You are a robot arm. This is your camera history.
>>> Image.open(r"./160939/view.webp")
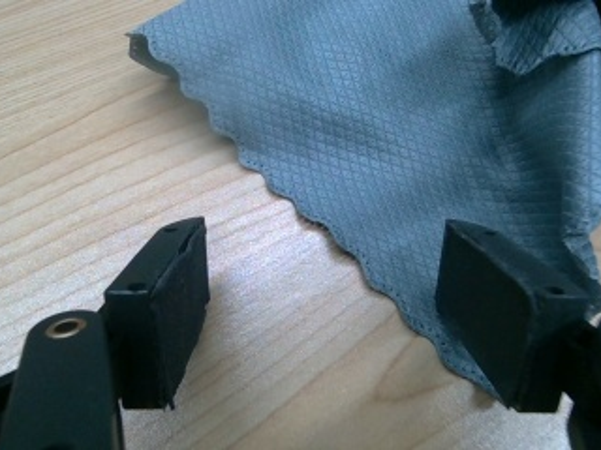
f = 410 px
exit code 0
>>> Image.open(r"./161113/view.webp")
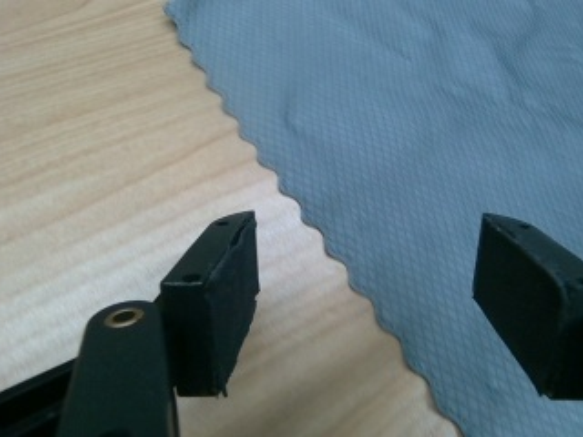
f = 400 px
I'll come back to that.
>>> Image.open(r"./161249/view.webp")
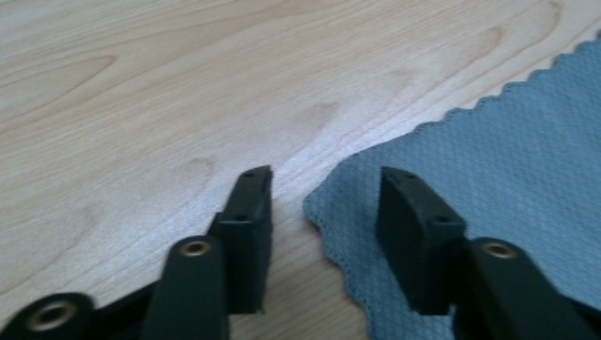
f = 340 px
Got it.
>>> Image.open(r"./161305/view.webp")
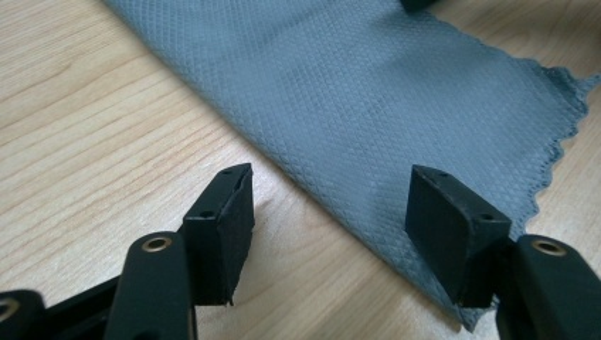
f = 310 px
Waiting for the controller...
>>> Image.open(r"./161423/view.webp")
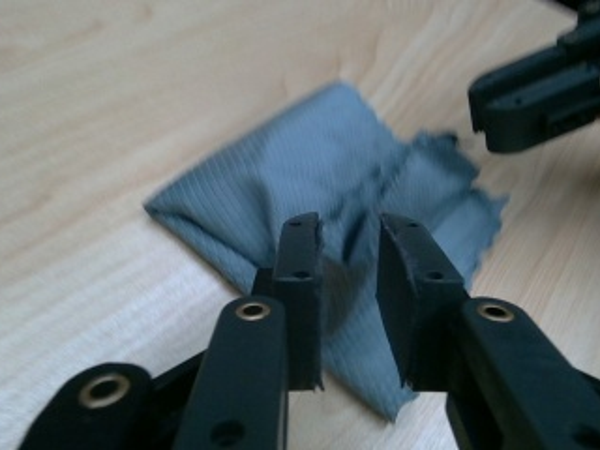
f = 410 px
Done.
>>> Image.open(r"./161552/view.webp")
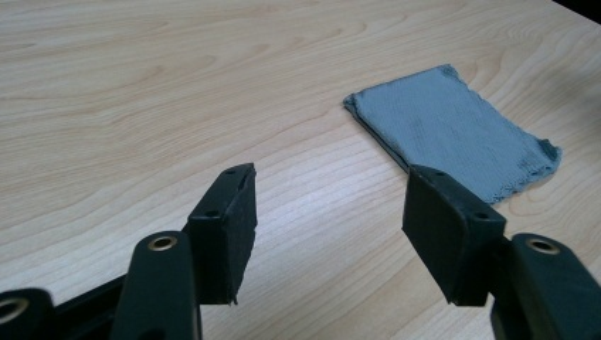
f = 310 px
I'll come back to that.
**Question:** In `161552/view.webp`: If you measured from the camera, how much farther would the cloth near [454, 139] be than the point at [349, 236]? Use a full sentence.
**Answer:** The depth gap between the point at [349, 236] and the farther cloth near [454, 139] is 6 cm.

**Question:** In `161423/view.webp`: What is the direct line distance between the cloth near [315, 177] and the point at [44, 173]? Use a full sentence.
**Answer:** The distance of the cloth near [315, 177] from the point at [44, 173] is about 11 cm.

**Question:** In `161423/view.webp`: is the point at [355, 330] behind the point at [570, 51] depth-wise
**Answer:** no

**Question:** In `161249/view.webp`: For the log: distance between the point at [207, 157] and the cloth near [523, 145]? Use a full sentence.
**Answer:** The point at [207, 157] and the cloth near [523, 145] are 12 cm apart.

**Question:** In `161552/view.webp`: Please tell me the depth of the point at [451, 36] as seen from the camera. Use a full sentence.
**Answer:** The camera sees the point at [451, 36] at a depth of 34 cm.

